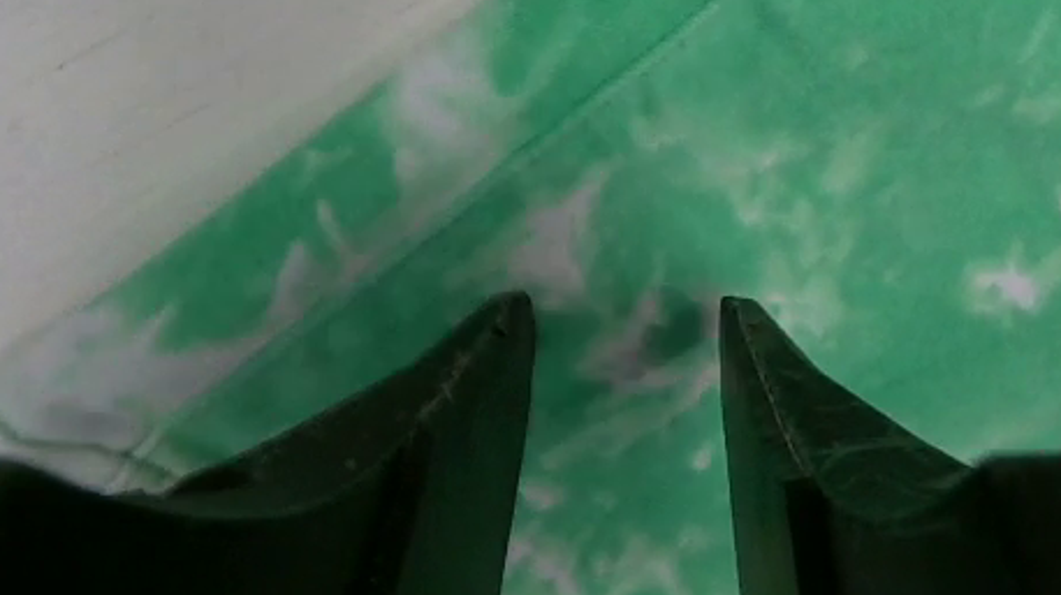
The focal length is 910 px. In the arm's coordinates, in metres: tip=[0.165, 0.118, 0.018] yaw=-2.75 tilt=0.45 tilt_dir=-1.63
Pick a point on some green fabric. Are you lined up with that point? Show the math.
Green fabric: pixel (994, 59)
Spot straight below the gripper: (621, 312)
Error right in the image ≈ 0.059 m
Error up in the image ≈ 0.041 m
Image right, in the arm's axes = (cos(yaw), sin(yaw)) = (cos(-2.75), sin(-2.75)) = (-0.924, -0.382)
Image up, in the arm's axes = (-sin(yaw), cos(yaw)) = (0.382, -0.924)
Move = error right × image right + error up × image up = 0.059 × (-0.924, -0.382) + 0.041 × (0.382, -0.924) = (-0.039, -0.060) m
Target = tip + move = (0.165, 0.118) + (-0.039, -0.060) = (0.126, 0.058) m
Length of the move = √((-0.039)² + (-0.060)²) = 0.072 m
Lined up (within 0.02 m)? 0.072 ≥ 0.02, so no
